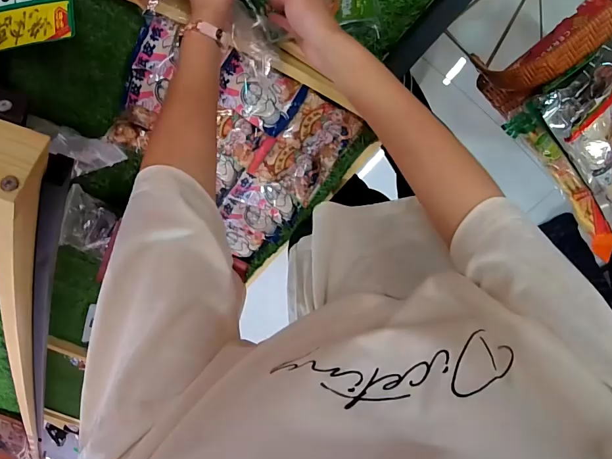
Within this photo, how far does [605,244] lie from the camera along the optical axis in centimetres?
71.6

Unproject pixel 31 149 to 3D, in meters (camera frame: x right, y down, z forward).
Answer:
(-0.164, -0.051, 0.199)

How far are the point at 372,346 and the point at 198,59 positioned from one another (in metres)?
0.296

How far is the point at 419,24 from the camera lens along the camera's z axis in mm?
474

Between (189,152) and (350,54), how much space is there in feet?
0.566

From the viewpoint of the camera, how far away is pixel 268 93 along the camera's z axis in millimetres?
548

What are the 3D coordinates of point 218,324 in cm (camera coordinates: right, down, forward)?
(-6.8, 7.4, 30.1)

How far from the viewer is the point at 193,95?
13.52 inches

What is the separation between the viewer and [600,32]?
44.2cm

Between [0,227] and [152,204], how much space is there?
0.119 meters

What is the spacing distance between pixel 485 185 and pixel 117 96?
55.3cm

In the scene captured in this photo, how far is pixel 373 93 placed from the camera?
342 millimetres

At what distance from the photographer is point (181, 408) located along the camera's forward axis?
216 millimetres

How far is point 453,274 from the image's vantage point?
12.22 inches

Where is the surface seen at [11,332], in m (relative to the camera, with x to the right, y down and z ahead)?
(-0.267, 0.091, 0.287)

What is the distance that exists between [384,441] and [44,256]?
0.953 feet

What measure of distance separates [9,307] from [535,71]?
0.741 meters

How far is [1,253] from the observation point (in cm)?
20.6
